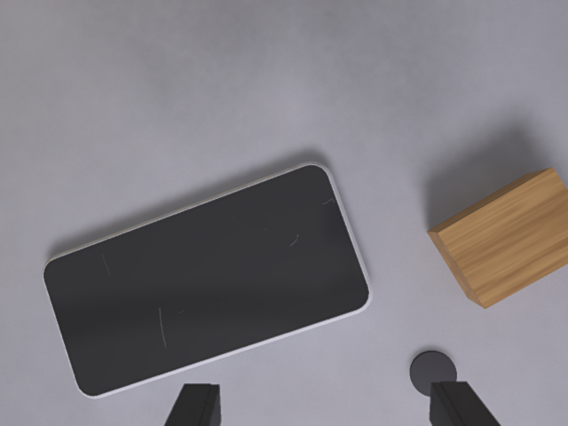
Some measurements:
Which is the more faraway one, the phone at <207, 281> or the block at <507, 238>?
the phone
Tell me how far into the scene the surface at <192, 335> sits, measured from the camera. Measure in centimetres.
22.4 centimetres
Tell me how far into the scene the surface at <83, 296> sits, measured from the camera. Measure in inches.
9.1 inches
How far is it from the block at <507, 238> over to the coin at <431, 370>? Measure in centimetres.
7.3 centimetres
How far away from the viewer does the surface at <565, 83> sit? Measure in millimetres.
213 millimetres
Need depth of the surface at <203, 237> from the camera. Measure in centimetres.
22.4 centimetres
